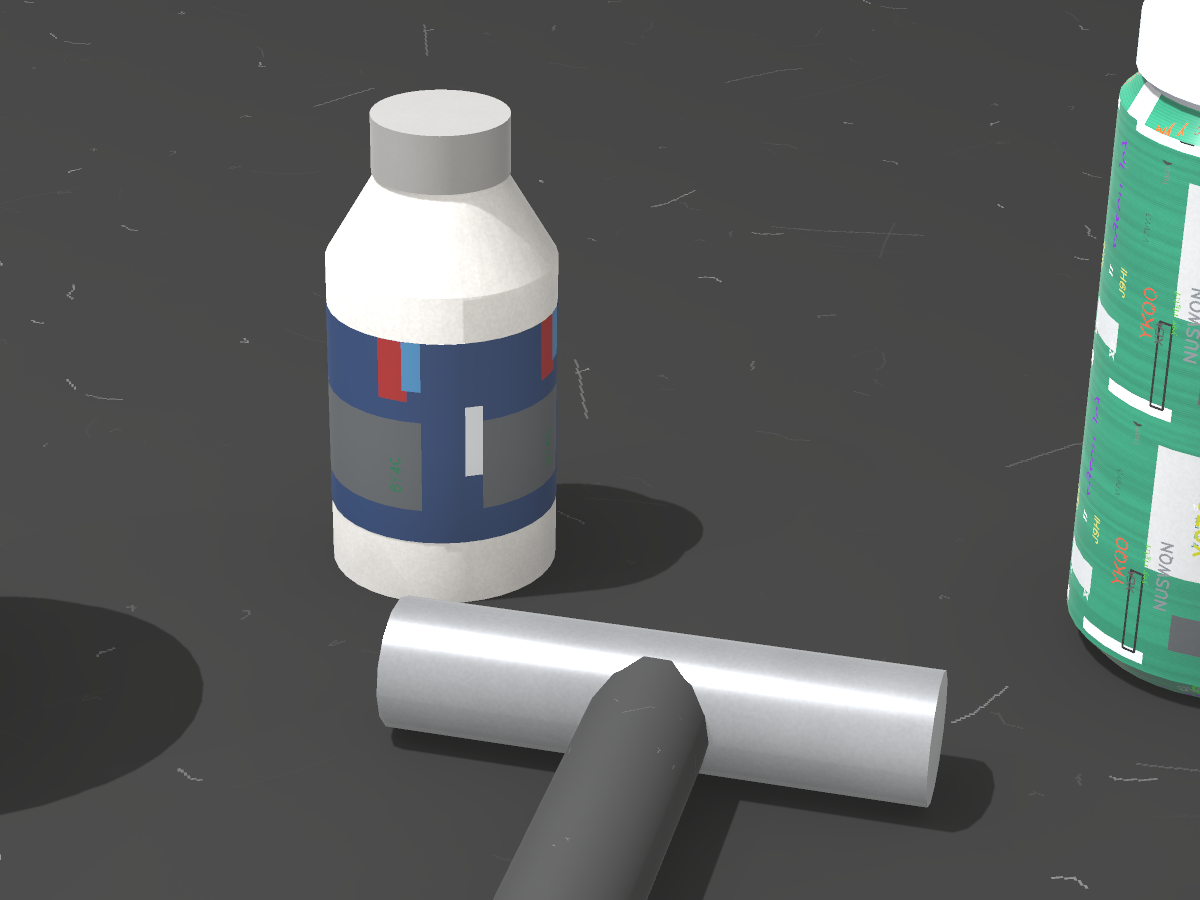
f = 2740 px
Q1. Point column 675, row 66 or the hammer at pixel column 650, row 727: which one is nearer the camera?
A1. the hammer at pixel column 650, row 727

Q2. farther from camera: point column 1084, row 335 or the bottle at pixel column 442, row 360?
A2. point column 1084, row 335

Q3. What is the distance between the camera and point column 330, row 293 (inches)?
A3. 23.2 inches

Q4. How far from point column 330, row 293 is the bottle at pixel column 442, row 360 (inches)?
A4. 1.2 inches

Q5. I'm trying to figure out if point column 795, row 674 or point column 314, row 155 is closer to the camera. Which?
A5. point column 795, row 674

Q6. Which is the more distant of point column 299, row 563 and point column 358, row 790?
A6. point column 299, row 563

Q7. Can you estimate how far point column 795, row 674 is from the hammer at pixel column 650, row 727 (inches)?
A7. 1.3 inches

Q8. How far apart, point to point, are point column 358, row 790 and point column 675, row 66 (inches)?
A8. 18.1 inches

